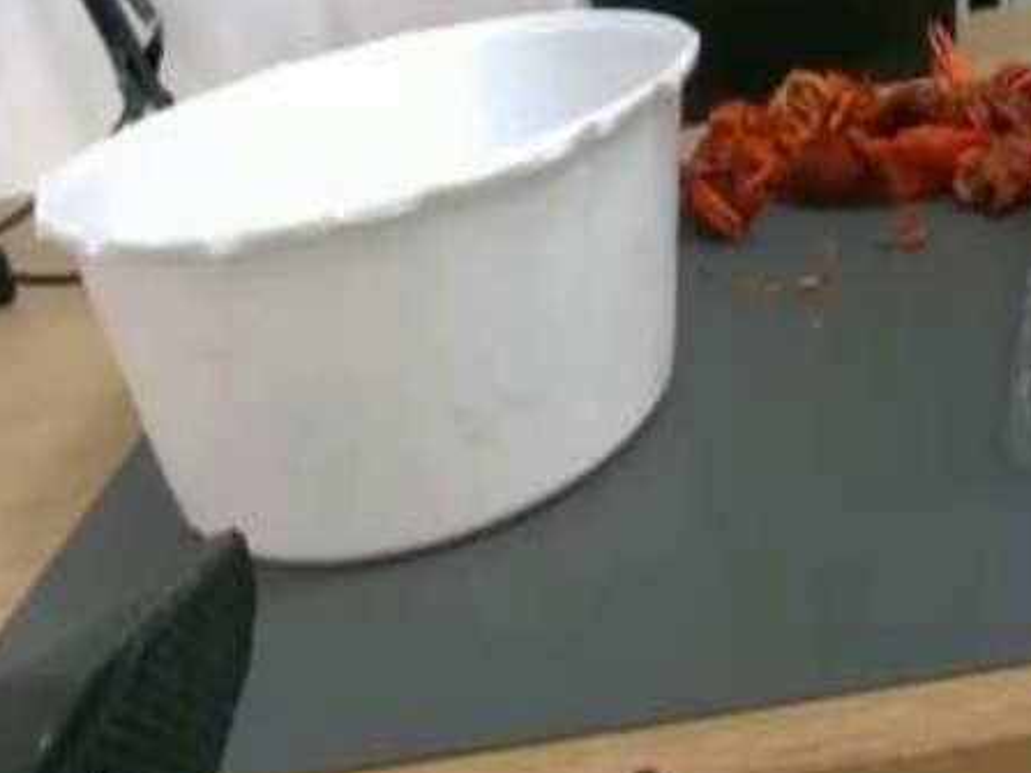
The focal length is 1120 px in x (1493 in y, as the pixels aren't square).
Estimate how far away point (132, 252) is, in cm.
30.4
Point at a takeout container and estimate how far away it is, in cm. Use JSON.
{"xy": [379, 266], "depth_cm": 30.0}
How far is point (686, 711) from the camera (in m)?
0.267
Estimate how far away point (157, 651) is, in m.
0.097
